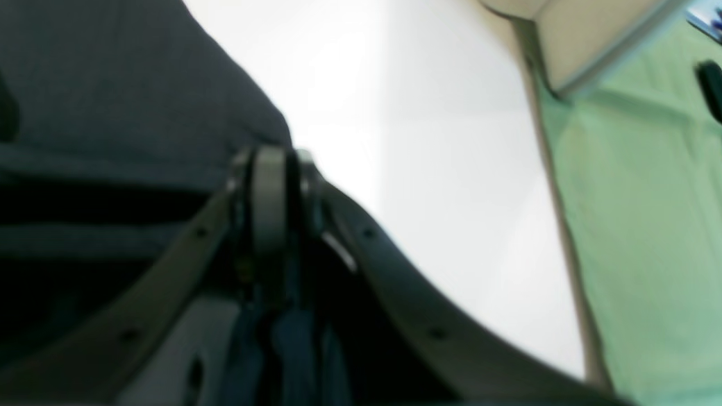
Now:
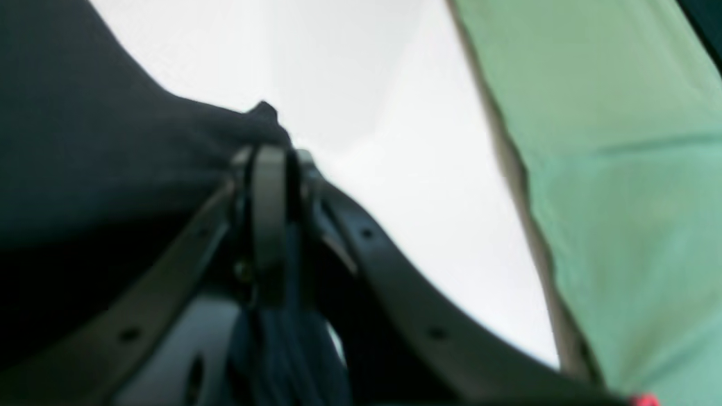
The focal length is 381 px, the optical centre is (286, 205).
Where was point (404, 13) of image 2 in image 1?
[514, 206]
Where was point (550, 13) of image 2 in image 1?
[654, 242]
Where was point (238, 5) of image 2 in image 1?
[362, 160]
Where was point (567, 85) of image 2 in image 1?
[663, 327]
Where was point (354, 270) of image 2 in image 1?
on the gripper
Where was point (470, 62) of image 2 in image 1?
[571, 274]
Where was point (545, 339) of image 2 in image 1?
out of view
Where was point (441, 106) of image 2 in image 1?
[537, 316]
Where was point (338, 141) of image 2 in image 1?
hidden
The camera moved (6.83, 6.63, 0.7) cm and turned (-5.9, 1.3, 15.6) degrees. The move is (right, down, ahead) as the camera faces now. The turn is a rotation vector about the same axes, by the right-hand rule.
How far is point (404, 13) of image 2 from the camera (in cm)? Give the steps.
Match in image 1: (514, 206)
Lens distortion: small
Corrected for the turn = (514, 206) rotated by (5.9, -1.3, -15.6) degrees = (492, 107)
Parallax in y = 107 − 13 = 94 px
Pixels from centre = 107 − 205 = -98 px
Depth = (focal length × move down − pixels from centre × move ahead) ÷ parallax = (381 × 6.63 − (-98) × 0.7) ÷ 94 = (2526.03 − (-68.6)) ÷ 94 = 2594.63 ÷ 94 = 27.6 cm
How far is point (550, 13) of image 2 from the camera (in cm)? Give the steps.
Match in image 1: (654, 242)
Lens distortion: small
Corrected for the turn = (654, 242) rotated by (5.9, -1.3, -15.6) degrees = (632, 105)
Parallax in y = 105 − 13 = 92 px
Pixels from centre = 105 − 205 = -100 px
Depth = (focal length × move down − pixels from centre × move ahead) ÷ parallax = (381 × 6.63 − (-100) × 0.7) ÷ 92 = (2526.03 − (-70)) ÷ 92 = 2596.03 ÷ 92 = 28.2 cm
